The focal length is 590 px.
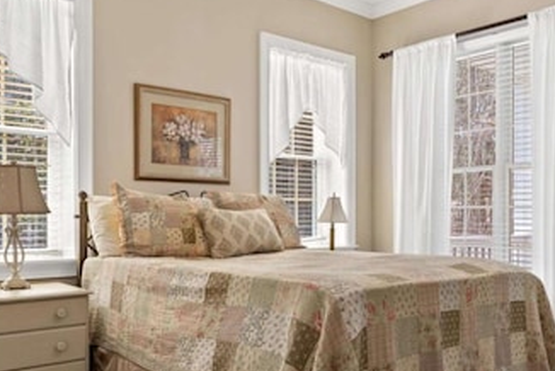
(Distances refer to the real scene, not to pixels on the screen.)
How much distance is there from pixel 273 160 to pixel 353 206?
925 millimetres

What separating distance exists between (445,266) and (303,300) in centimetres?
91

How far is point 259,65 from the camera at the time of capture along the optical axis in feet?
14.8

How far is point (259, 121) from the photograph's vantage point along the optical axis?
4.51 m

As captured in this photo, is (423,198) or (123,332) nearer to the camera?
(123,332)

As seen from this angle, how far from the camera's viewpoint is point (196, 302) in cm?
248

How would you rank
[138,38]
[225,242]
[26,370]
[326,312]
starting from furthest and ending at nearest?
[138,38], [225,242], [26,370], [326,312]

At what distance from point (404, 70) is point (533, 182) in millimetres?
1531

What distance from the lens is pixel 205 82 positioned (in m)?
4.23

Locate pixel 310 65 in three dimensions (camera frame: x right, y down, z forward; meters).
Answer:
(0.28, -0.97, 4.87)

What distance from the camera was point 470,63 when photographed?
14.9 feet

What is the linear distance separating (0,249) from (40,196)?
0.61m

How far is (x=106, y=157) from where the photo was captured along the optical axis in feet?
12.3

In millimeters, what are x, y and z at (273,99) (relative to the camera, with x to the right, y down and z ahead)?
(-21, -656, 4622)

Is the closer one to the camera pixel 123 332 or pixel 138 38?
pixel 123 332

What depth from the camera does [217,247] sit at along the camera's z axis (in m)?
3.28

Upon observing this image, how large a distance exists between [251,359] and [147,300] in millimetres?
861

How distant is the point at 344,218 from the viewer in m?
4.54

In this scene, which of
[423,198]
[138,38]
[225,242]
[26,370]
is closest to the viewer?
[26,370]

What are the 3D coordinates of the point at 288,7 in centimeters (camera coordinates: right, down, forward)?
(10, -139, 476)

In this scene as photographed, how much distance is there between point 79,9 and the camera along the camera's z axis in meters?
3.67

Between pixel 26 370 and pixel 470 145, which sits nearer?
pixel 26 370

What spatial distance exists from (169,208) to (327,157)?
2.02 m
